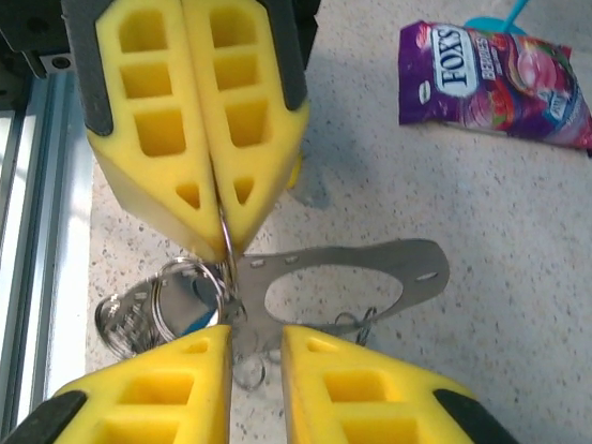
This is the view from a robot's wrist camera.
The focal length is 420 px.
(1) Please say whether the flat silver plate at column 357, row 272 appears left or right of the purple candy bag at column 496, row 79 in the photo.
Solution: left
(2) When the flat silver plate at column 357, row 272 is moved to the purple candy bag at column 496, row 79, is the motion up or down in the image?
Solution: up
